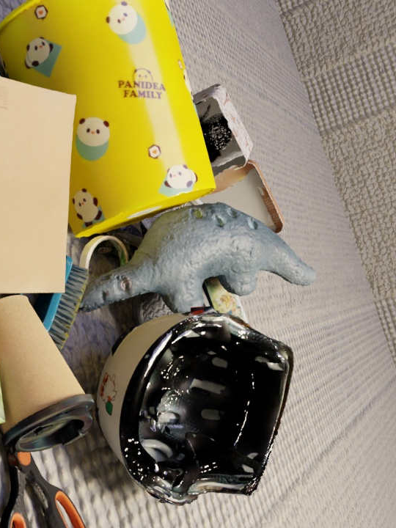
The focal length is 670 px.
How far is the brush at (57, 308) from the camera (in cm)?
74.6
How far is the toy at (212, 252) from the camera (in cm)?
88.3
